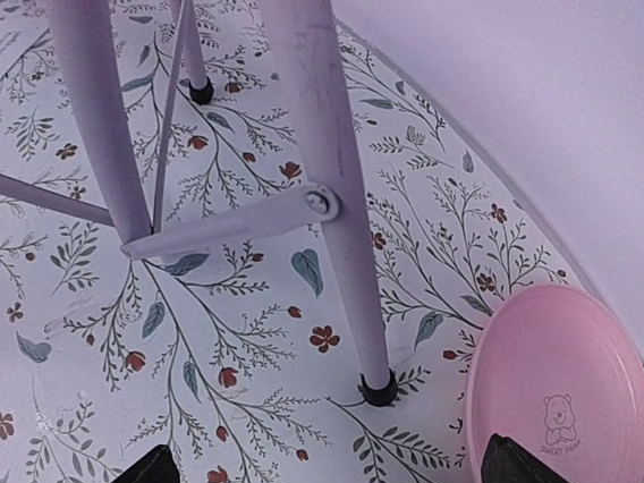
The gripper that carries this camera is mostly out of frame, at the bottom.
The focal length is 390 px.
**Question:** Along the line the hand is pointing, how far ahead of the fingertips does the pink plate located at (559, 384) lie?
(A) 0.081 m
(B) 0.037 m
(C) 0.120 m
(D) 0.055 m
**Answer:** (C)

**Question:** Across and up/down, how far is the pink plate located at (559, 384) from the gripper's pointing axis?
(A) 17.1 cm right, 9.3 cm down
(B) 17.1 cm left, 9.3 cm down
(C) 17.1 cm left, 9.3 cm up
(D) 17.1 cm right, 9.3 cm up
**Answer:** (A)

